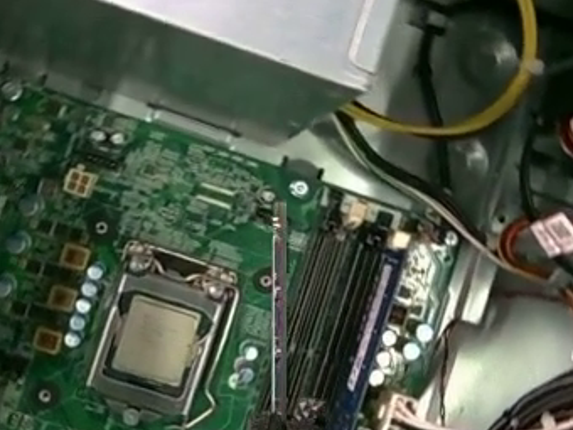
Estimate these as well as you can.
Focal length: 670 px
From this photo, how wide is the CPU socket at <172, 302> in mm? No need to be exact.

50

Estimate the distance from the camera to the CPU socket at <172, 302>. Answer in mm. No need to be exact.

285

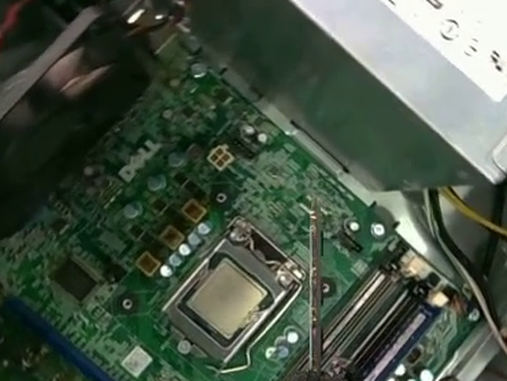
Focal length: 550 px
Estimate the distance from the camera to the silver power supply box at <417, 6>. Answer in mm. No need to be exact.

162

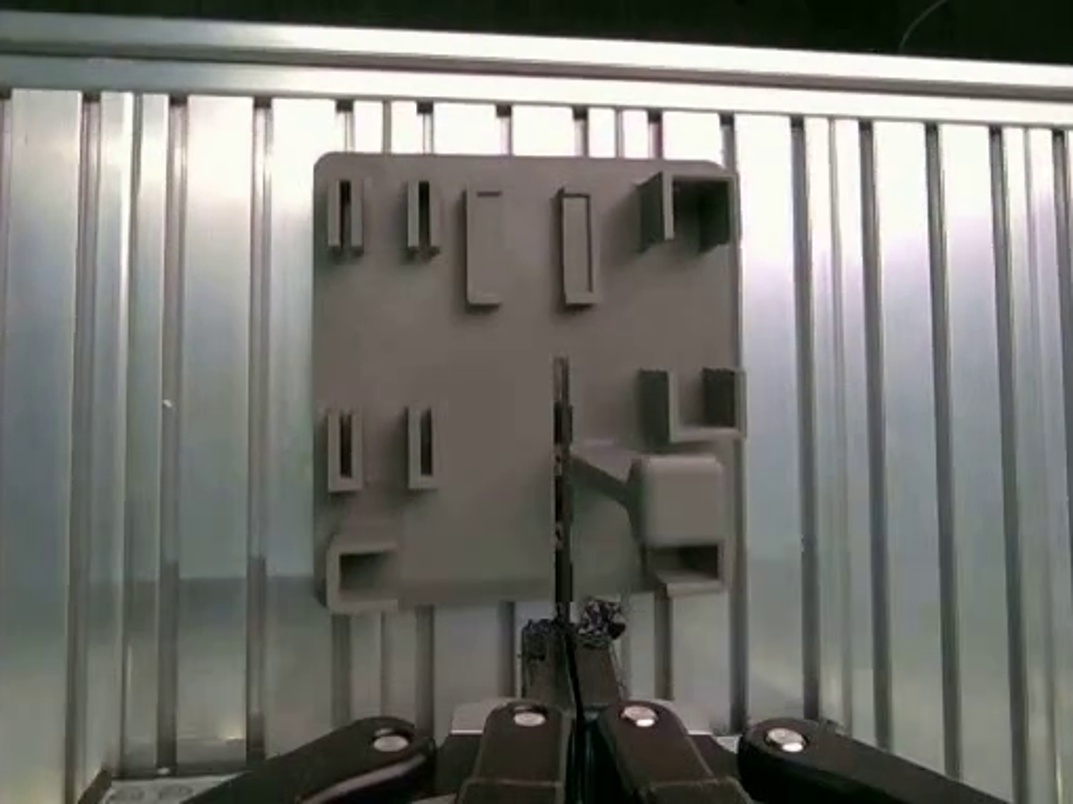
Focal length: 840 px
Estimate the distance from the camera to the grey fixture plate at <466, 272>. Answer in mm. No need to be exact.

406

